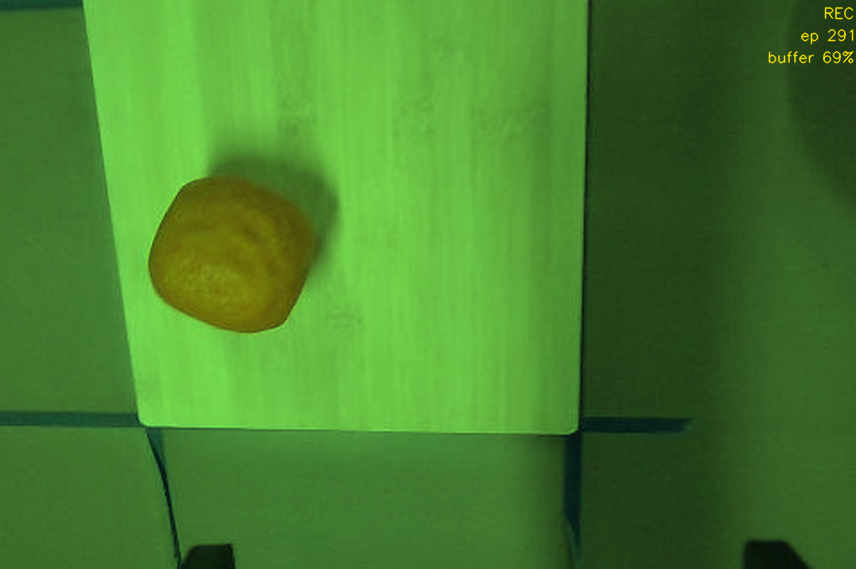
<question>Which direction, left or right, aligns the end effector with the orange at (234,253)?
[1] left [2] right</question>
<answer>[1]</answer>
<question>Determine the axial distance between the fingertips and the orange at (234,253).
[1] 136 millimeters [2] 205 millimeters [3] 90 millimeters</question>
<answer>[2]</answer>
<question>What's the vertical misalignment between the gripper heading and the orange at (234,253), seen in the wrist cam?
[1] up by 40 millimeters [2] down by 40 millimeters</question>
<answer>[1]</answer>
